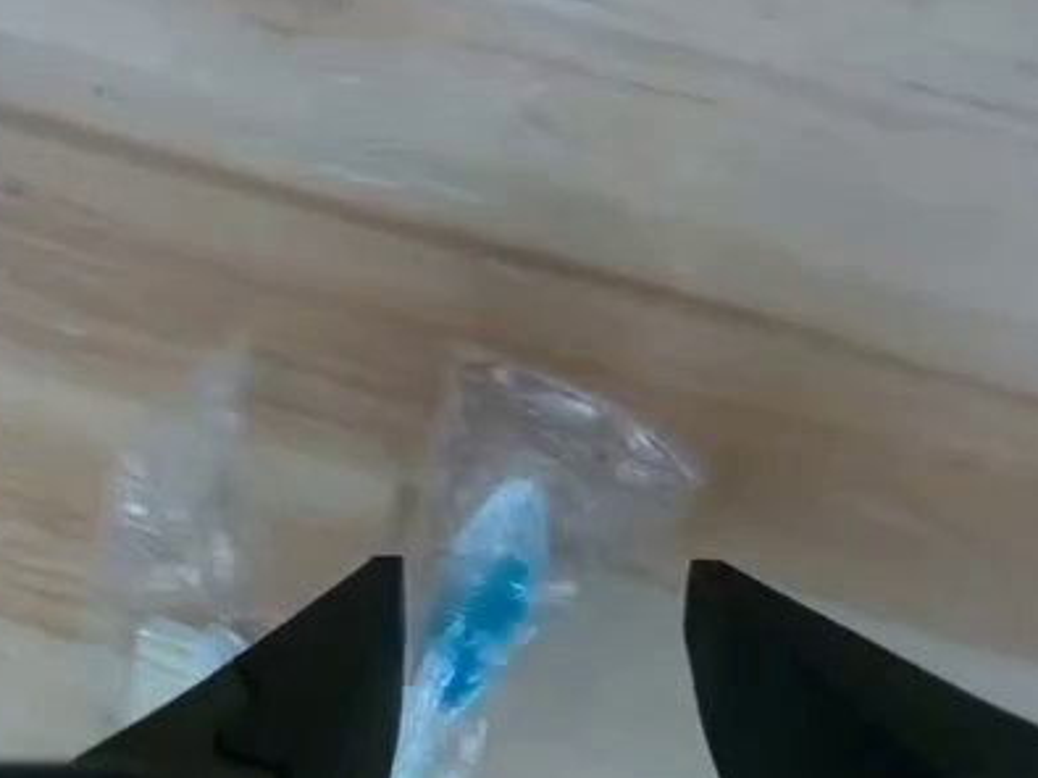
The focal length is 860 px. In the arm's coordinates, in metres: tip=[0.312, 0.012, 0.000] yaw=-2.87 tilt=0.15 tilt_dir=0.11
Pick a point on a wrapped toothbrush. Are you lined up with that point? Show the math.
Wrapped toothbrush: pixel (484, 582)
Going straight down, the gripper lands at: (553, 541)
Offset right in the picture ≈ -0.010 m
Offset up in the picture ≈ -0.007 m
Picture right, in the arm's axes = (cos(yaw), sin(yaw)) = (cos(-2.87), sin(-2.87)) = (-0.963, -0.268)
Picture up, in the arm's axes = (-sin(yaw), cos(yaw)) = (0.268, -0.963)
Move = offset right × picture right + offset up × picture up = -0.010 × (-0.963, -0.268) + (-0.007) × (0.268, -0.963) = (0.008, 0.009) m
Goal = tip + move = (0.312, 0.012) + (0.008, 0.009) = (0.320, 0.021) m
Length of the move = √(0.008² + 0.009²) = 0.012 m
Lined up (within 0.02 m)? 0.012 < 0.02, so yes
